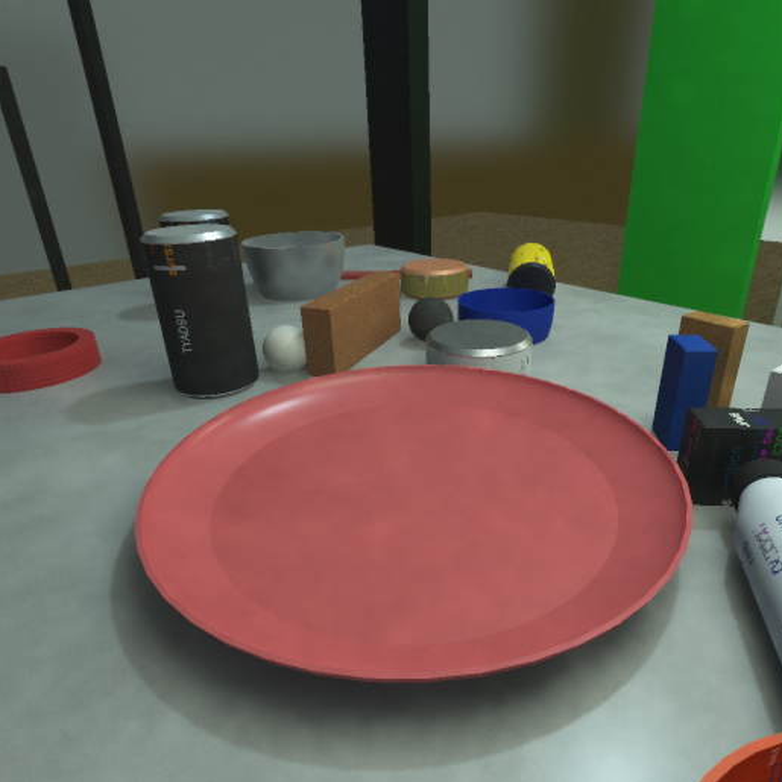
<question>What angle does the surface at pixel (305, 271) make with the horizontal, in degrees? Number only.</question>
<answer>79</answer>
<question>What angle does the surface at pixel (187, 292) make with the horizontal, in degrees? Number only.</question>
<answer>90</answer>
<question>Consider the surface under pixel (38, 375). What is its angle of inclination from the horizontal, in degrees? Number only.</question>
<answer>90</answer>
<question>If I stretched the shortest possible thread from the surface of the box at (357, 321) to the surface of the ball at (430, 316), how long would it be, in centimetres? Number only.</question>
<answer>2.0</answer>
